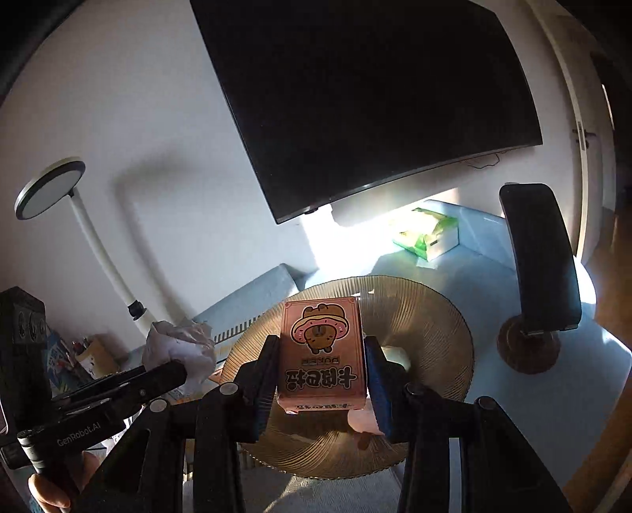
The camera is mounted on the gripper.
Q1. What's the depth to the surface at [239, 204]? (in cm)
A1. It's 45.5 cm away.

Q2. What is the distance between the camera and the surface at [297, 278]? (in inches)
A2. It's about 21.8 in away.

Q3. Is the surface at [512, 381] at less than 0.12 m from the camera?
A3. No.

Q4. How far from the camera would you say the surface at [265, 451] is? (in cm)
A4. The depth is 16.8 cm.

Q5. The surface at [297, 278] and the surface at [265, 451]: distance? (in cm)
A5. Around 41.6 cm.

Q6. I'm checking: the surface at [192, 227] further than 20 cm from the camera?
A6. Yes.

